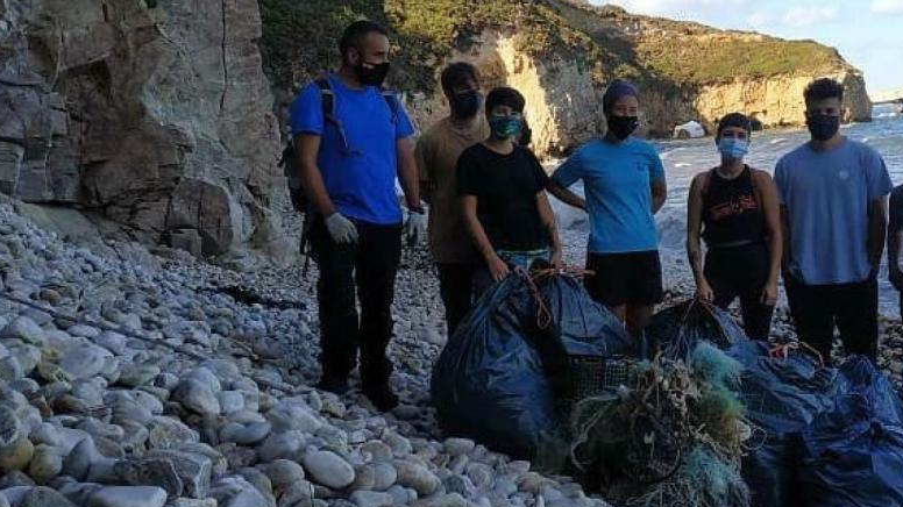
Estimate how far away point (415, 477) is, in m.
2.99
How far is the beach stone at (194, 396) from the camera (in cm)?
317.4
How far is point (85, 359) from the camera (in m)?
3.22
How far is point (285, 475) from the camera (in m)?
2.72
